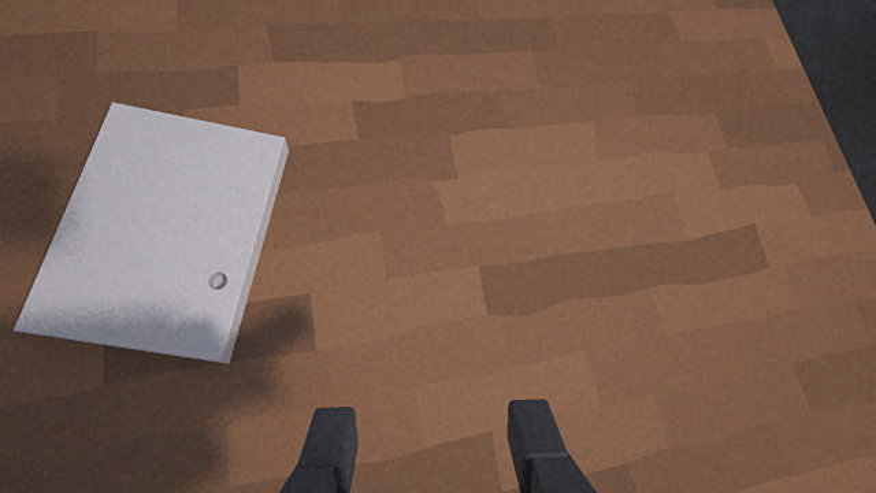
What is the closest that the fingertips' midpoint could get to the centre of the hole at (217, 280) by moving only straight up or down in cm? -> 9.2
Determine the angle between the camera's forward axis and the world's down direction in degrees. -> 19
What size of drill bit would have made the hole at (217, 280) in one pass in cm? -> 0.8
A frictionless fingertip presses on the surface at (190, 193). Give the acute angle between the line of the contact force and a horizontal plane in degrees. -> 90
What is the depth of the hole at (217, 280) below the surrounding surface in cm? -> 0.6
